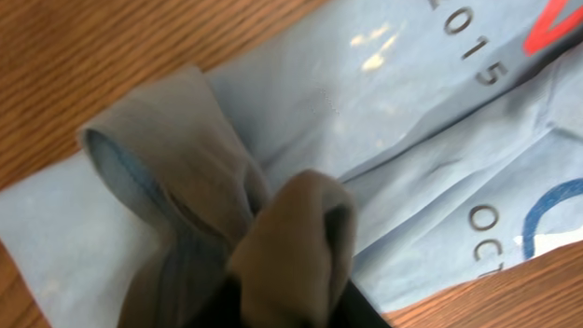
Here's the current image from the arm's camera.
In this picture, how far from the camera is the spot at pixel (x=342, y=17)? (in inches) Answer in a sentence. In camera coordinates, the spot at pixel (x=342, y=17) has a depth of 5.3 inches.
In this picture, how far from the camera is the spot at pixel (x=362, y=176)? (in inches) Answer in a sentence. In camera coordinates, the spot at pixel (x=362, y=176) has a depth of 5.8 inches.
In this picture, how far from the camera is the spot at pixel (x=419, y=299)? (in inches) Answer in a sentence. In camera coordinates, the spot at pixel (x=419, y=299) has a depth of 6.4 inches.
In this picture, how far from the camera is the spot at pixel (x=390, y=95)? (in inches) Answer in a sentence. In camera coordinates, the spot at pixel (x=390, y=95) has a depth of 5.8 inches.
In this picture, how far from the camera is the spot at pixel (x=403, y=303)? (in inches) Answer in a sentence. In camera coordinates, the spot at pixel (x=403, y=303) has a depth of 6.5 inches.
